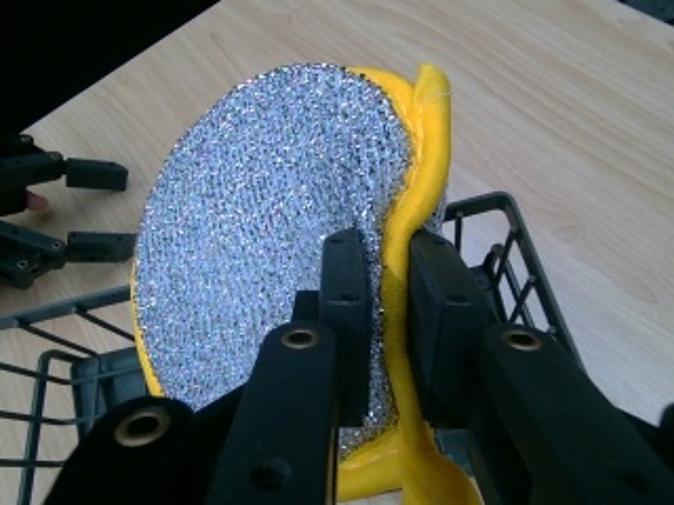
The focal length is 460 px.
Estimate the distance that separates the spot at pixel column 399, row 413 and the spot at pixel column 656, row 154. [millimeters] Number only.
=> 281
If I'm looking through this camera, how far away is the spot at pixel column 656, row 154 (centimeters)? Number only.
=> 28.1
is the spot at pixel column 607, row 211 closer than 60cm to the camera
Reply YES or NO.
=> YES
